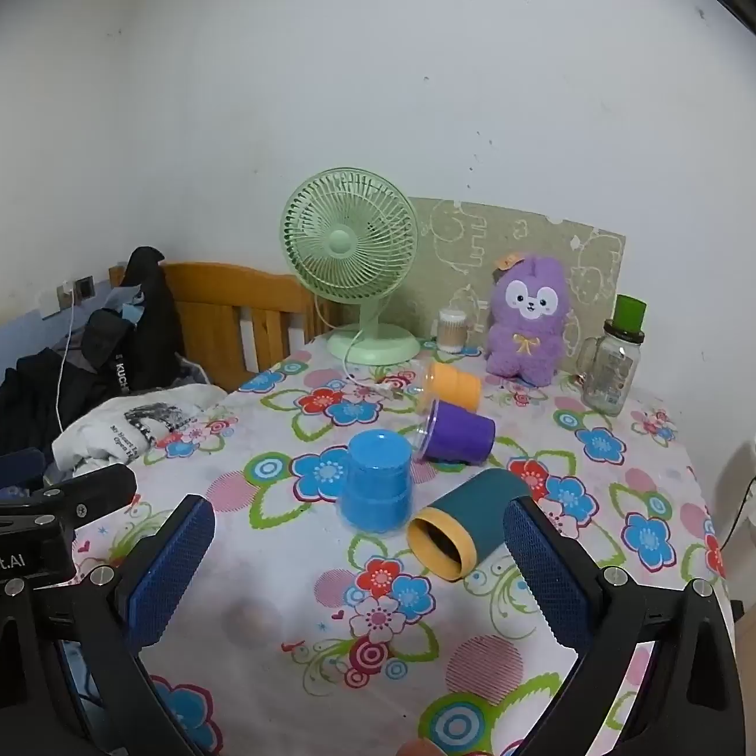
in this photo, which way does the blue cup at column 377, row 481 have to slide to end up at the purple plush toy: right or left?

right

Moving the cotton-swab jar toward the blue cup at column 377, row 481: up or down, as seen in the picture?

down

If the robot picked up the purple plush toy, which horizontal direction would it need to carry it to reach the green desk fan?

left

